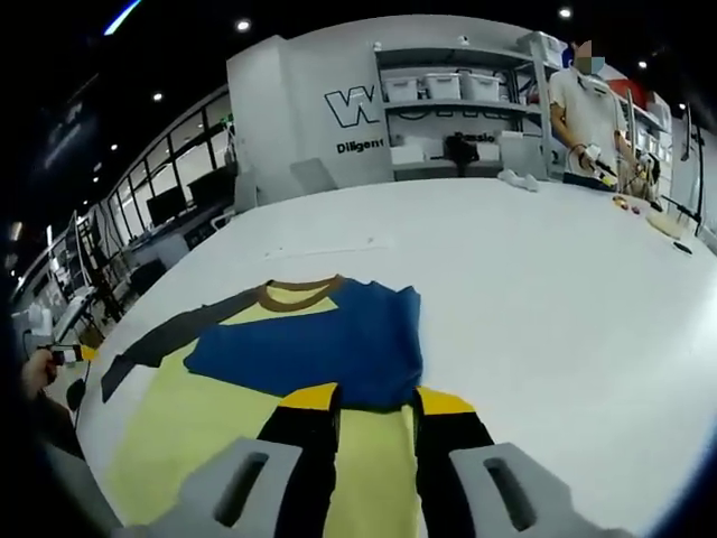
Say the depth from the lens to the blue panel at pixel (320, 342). It's roughly 24.1 centimeters from the lens.
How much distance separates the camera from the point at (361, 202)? Roughly 71.6 centimeters.
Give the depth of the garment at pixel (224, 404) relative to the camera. That's 18.4 centimeters.
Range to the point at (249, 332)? 27.1 centimeters, roughly.
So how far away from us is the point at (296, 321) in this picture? It's 27.8 centimeters away.
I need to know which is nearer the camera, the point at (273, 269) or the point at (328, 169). That's the point at (273, 269).
